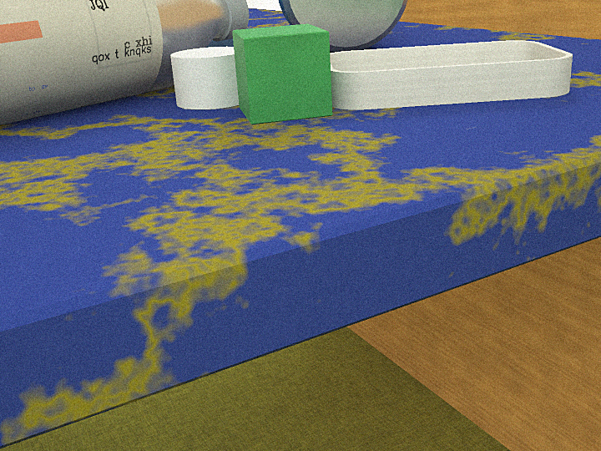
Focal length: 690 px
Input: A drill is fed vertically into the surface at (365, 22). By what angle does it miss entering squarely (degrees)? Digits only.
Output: 90
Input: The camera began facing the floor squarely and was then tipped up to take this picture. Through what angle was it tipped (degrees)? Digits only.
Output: 68
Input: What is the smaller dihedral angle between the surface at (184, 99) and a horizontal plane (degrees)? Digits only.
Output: 90
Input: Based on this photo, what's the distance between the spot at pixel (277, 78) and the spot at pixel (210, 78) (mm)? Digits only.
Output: 45
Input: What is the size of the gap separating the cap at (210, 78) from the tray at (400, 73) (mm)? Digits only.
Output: 36
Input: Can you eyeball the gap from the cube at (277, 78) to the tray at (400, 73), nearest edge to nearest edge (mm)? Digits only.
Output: 4
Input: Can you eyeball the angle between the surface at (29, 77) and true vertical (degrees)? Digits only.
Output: 20
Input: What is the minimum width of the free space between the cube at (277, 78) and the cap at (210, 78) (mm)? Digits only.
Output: 5
